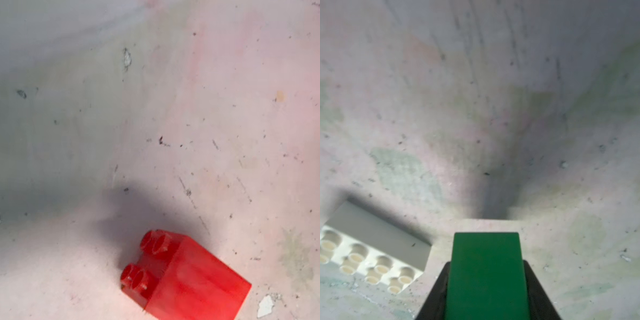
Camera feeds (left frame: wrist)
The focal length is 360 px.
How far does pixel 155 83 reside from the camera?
0.563 ft

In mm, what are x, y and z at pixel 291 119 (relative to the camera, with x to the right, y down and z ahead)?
(71, -19, 198)

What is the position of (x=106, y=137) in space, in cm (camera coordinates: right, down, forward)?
(-2.3, -0.8, 16.2)

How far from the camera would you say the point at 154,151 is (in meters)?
0.17

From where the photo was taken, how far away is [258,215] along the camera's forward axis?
0.19 meters

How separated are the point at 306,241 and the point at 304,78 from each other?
8.4cm

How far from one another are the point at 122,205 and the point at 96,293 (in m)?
0.04

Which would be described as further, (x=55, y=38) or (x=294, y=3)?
(x=294, y=3)

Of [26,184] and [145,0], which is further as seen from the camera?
[145,0]

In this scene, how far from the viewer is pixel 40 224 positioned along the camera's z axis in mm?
149

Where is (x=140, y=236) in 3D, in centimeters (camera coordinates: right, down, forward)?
(-0.9, 3.3, 16.3)

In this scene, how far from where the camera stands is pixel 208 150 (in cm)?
17.9

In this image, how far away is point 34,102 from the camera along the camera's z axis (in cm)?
15.2

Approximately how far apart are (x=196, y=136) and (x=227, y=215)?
4.0cm

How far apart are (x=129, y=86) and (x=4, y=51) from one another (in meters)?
0.05

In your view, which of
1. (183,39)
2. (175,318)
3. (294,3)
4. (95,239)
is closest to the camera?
(175,318)

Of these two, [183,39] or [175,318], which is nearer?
[175,318]

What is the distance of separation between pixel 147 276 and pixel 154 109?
0.07 meters

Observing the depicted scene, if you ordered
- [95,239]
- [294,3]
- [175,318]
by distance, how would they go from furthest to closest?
[294,3] → [95,239] → [175,318]

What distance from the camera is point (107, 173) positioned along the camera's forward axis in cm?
16.0

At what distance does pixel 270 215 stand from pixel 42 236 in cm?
11.4

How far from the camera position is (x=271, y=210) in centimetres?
19.0

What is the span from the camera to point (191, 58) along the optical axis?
0.18 m
